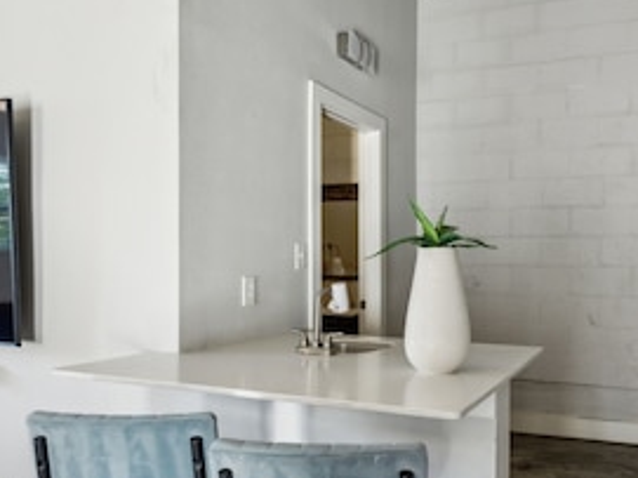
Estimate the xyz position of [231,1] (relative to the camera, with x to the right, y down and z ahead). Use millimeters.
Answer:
(-295, -933, 2318)

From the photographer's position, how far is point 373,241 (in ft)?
10.8

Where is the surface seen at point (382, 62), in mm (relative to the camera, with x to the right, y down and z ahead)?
(450, -1100, 3446)

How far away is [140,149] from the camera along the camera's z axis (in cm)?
218

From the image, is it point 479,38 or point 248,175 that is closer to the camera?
point 248,175

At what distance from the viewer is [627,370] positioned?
3.15m

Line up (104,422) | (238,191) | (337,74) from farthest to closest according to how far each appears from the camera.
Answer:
(337,74), (238,191), (104,422)

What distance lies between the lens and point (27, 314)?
2449mm

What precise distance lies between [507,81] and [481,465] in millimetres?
2901

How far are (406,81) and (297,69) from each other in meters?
1.35

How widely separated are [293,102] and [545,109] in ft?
6.11

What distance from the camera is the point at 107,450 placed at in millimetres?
1563

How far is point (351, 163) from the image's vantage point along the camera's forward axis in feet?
13.7

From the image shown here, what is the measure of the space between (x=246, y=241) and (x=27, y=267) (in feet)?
2.81

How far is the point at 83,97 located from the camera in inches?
92.1

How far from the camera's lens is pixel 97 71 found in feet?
7.56

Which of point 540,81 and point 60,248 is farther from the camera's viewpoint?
point 540,81

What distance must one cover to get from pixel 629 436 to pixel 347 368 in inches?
102

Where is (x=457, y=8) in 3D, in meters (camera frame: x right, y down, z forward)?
(1.03, -1.63, 3.80)

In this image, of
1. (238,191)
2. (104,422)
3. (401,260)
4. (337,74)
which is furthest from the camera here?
(401,260)

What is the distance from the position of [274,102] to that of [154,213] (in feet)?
2.44

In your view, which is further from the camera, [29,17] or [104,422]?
[29,17]

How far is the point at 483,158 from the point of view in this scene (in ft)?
12.1
